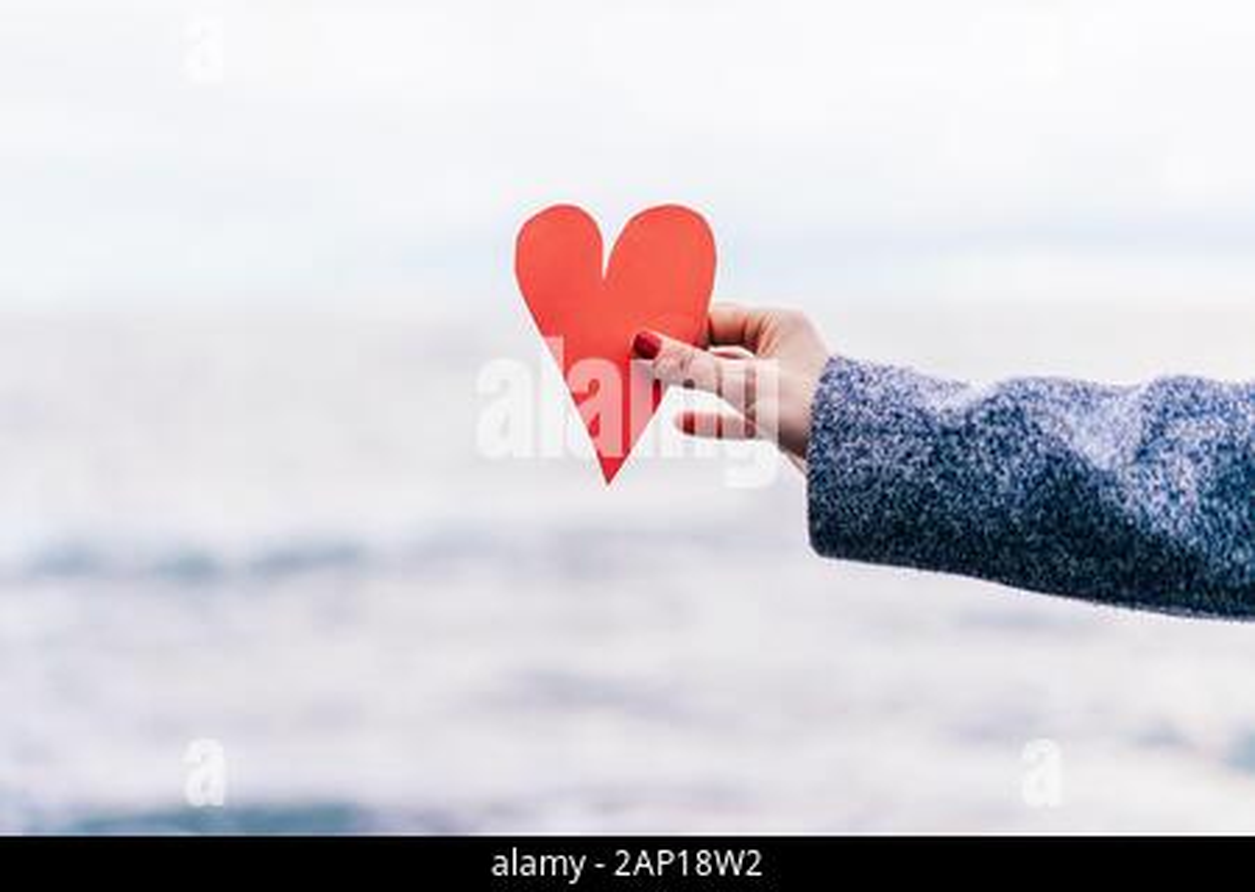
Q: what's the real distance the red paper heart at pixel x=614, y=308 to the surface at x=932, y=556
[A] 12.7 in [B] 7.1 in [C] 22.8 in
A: [A]
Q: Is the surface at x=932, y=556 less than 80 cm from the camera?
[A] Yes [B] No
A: [B]
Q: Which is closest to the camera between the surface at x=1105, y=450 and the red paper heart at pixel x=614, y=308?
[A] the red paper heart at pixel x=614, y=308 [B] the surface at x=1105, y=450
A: [B]
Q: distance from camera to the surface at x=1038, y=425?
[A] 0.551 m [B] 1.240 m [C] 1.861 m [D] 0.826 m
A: [B]
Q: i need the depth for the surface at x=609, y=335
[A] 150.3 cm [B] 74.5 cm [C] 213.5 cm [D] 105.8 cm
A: [A]
